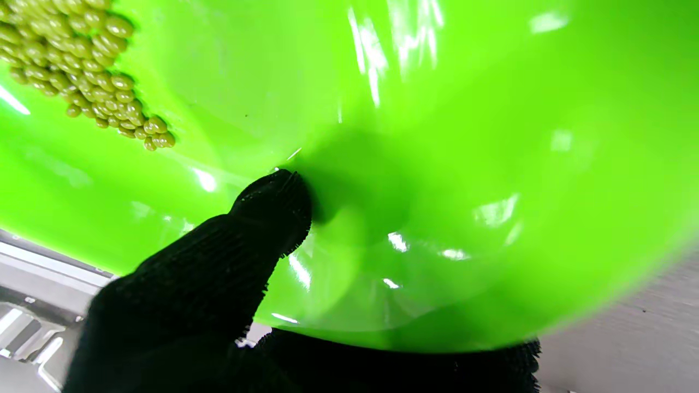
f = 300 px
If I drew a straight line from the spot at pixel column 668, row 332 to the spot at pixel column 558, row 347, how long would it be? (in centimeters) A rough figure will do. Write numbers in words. seven centimetres
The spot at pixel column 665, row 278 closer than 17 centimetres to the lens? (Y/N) Y
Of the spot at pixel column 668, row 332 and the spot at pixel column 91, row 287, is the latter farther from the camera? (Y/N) Y
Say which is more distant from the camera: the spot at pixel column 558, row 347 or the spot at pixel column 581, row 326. the spot at pixel column 558, row 347
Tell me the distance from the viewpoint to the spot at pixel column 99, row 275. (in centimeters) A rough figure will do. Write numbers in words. thirty-five centimetres
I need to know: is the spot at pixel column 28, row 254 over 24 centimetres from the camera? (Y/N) Y
